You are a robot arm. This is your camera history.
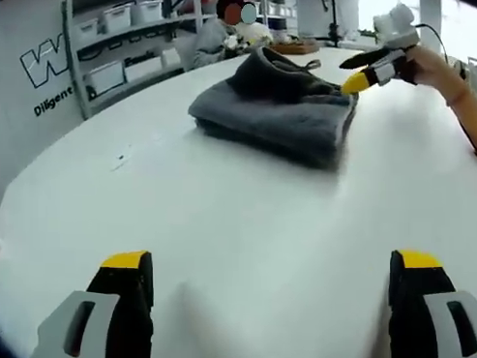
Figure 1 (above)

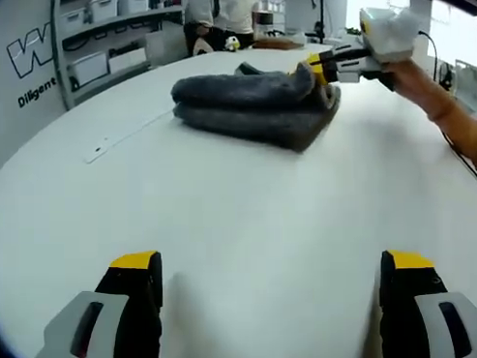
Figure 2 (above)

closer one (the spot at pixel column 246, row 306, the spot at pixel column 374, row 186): the spot at pixel column 246, row 306
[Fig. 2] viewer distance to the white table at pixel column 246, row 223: 17.2 cm
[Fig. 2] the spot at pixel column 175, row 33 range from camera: 144.1 cm
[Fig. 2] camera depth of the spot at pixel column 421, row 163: 19.6 cm
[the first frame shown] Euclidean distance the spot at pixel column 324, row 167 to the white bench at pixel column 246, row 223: 11.3 cm
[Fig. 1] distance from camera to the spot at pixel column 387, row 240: 13.5 cm
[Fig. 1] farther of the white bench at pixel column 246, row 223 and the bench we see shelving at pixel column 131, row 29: the bench we see shelving
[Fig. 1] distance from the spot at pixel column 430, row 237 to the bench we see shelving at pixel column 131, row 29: 227.8 cm
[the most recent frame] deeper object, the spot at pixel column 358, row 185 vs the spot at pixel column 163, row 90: the spot at pixel column 163, row 90
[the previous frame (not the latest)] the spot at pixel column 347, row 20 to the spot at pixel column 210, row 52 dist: 478.3 cm
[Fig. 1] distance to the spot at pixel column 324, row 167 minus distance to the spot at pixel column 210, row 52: -119.7 cm
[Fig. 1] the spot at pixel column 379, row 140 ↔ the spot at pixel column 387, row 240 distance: 17.8 cm
